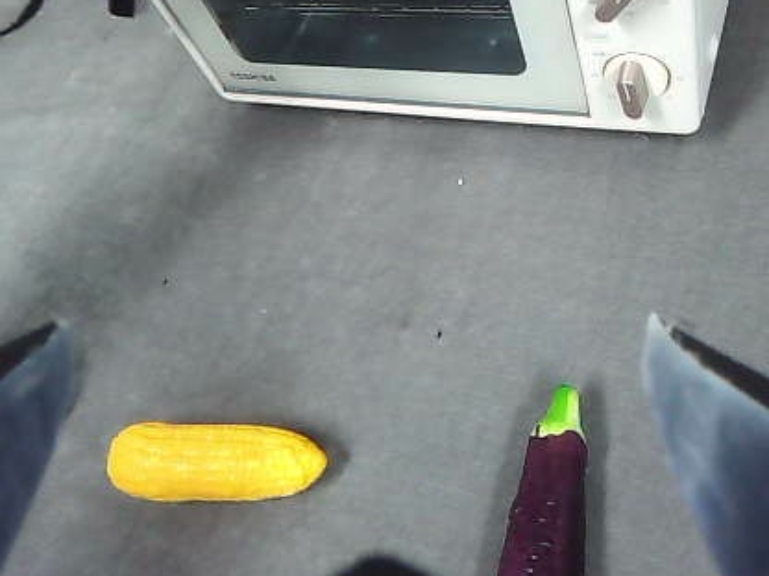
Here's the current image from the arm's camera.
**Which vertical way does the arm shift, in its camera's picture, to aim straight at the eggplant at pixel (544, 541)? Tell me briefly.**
Should be down.

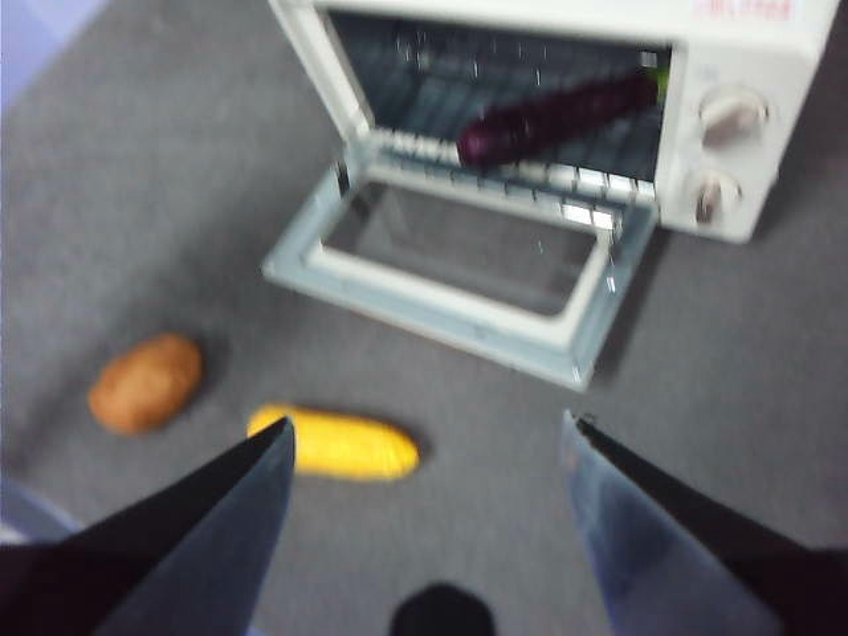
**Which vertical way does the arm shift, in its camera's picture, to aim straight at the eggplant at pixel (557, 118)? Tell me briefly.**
Should be up.

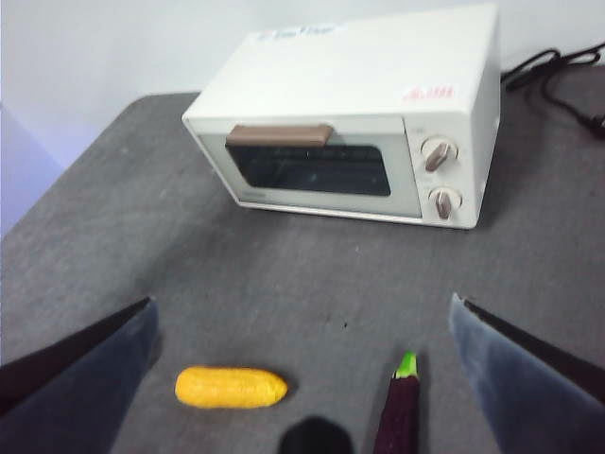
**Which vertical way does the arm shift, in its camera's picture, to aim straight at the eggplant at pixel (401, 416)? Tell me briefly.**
Should be down.

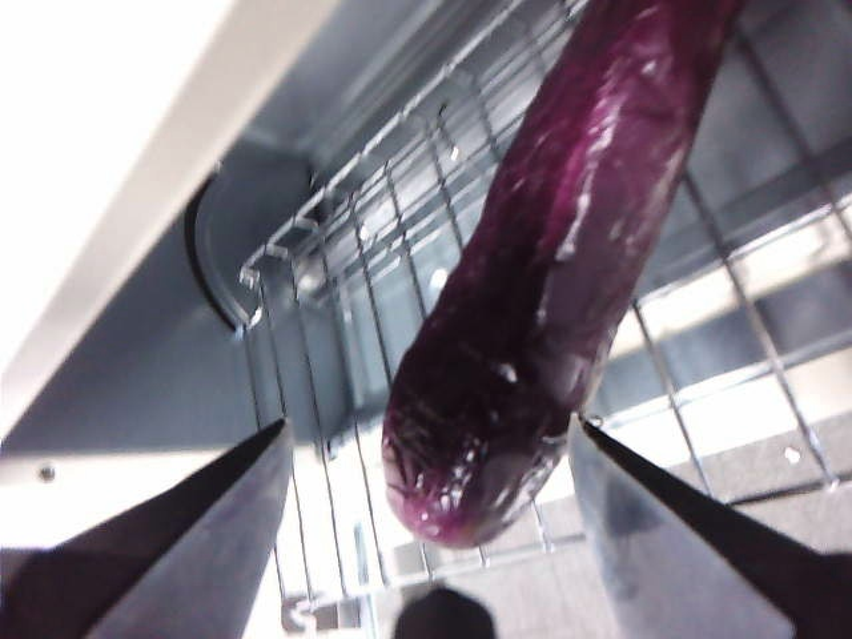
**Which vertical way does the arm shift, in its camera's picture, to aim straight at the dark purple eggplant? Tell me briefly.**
Should be up.

